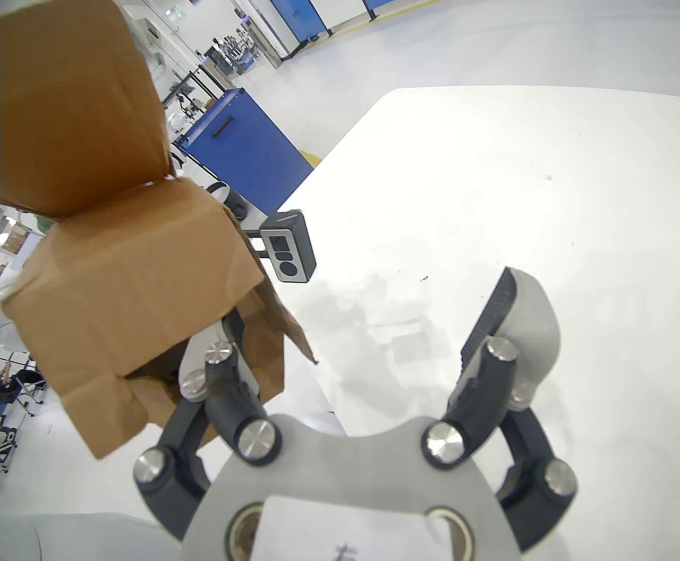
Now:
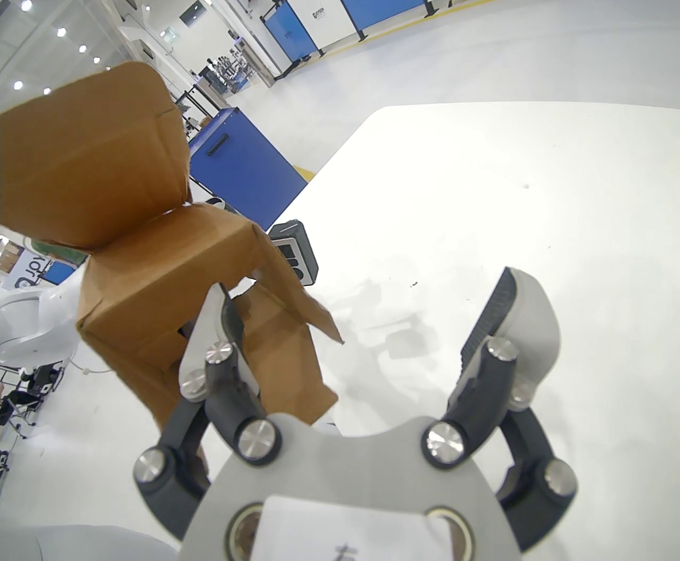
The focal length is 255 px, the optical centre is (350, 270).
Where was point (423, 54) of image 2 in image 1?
[437, 36]
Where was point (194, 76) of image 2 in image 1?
[199, 57]
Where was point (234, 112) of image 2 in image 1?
[239, 93]
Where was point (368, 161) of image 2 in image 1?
[377, 147]
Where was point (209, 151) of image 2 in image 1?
[213, 133]
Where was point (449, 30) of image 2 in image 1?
[464, 10]
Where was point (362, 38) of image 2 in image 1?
[373, 18]
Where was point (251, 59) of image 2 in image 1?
[258, 39]
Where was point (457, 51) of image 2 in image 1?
[472, 33]
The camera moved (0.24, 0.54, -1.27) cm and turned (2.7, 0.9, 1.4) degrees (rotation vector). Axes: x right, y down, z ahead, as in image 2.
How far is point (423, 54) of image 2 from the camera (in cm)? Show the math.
Match in image 1: (437, 36)
Lens distortion: too large to triangulate
Estimated depth ~ 243.2 cm
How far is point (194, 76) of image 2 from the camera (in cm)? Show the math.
Match in image 1: (199, 57)
Lens distortion: too large to triangulate
Estimated depth ~ 516.2 cm
